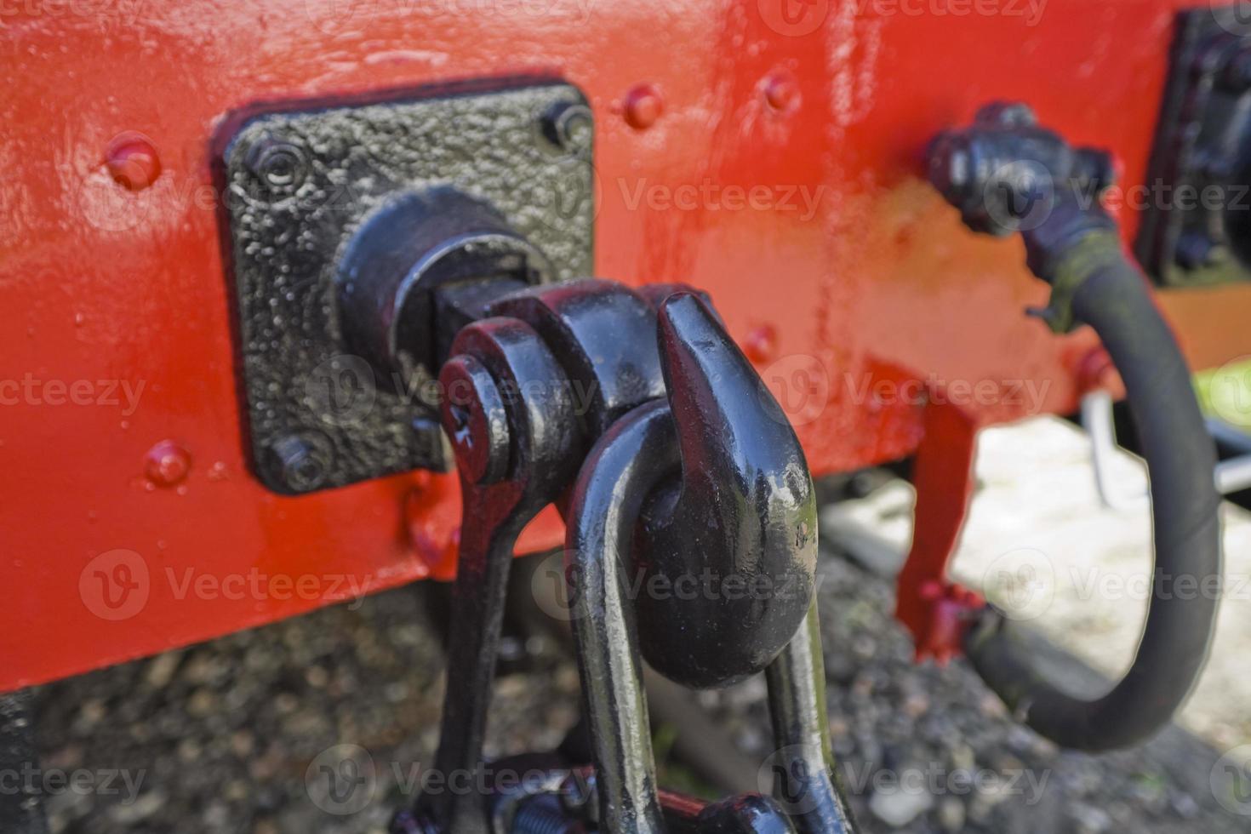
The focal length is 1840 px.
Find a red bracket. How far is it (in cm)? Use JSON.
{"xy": [939, 532], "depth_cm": 162.9}
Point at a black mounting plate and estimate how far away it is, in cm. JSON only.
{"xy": [317, 220], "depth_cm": 130.9}
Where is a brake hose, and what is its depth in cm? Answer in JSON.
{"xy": [1173, 501], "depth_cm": 139.9}
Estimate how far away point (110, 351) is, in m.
1.259
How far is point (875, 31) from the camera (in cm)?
148.6
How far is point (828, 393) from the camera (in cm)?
160.1
